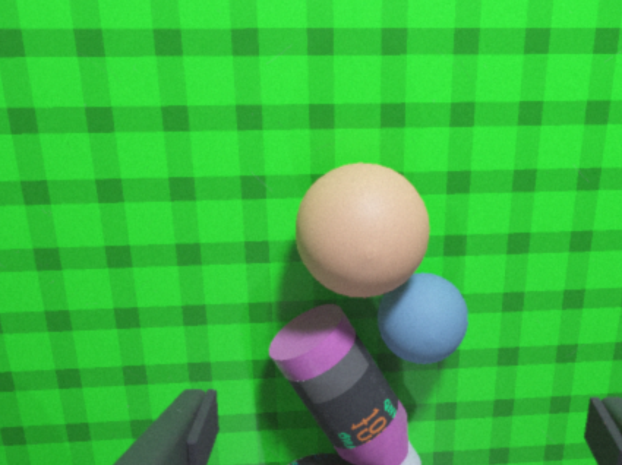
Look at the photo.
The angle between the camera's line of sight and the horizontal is 70°.
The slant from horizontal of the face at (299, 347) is 89°.
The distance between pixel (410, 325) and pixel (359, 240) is 0.06 metres.
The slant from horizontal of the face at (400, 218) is 39°.
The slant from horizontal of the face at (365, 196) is 48°.
